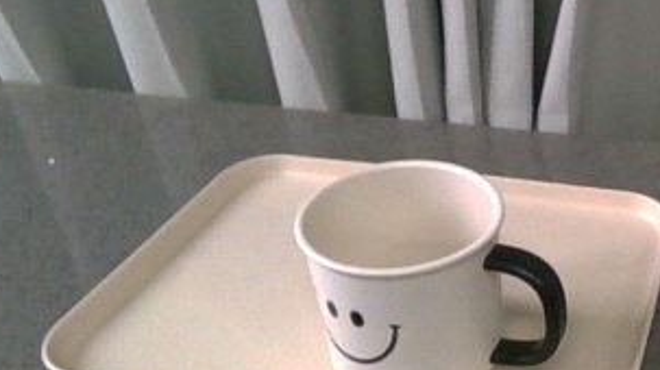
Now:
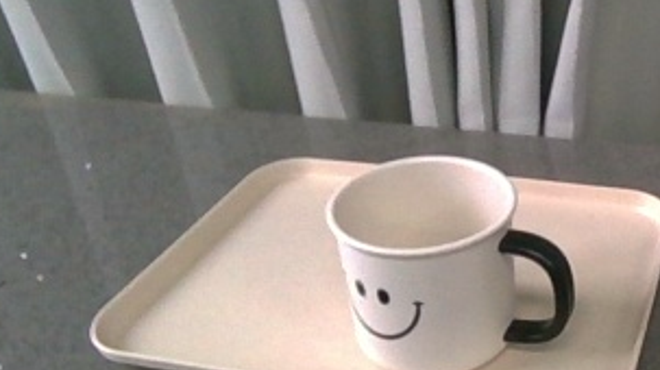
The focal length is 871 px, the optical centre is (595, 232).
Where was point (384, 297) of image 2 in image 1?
[358, 319]
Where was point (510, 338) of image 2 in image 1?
[497, 359]
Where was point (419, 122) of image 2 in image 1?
[404, 115]
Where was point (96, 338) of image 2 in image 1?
[48, 357]
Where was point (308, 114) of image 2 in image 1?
[287, 105]
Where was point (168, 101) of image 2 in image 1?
[139, 89]
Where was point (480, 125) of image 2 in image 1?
[469, 117]
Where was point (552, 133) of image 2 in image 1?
[545, 128]
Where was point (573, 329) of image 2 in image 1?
[567, 348]
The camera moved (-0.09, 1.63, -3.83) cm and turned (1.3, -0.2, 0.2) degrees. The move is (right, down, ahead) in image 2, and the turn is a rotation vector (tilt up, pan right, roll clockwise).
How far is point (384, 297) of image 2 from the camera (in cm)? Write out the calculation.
Match in image 1: (358, 319)
Lens distortion: small
Corrected for the turn = (358, 319) rotated by (-1.3, 0.2, -0.2) degrees = (361, 340)
Parallax in y = 340 - 297 = 43 px
Pixels from centre = 340 - 232 = 108 px
Depth = (focal length × move down - pixels from centre × move ahead) / parallax = (871 × 1.63 - 108 × (-3.83)) / 43 = (1419.73 - (-413.64)) / 43 = 1833.37 / 43 = 42.6 cm
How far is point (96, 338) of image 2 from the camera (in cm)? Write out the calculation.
Match in image 1: (48, 357)
Lens distortion: small
Corrected for the turn = (48, 357) rotated by (-1.3, 0.2, -0.2) degrees = (51, 379)
Parallax in x = 51 - 96 = -45 px
Pixels from centre = 51 - 595 = -544 px
Depth = (focal length × move right - pixels from centre × move ahead) / parallax = (871 × (-0.09) - (-544) × (-3.83)) / (-45) = (-78.39 - 2083.52) / (-45) = -2161.91 / (-45) = 48.0 cm
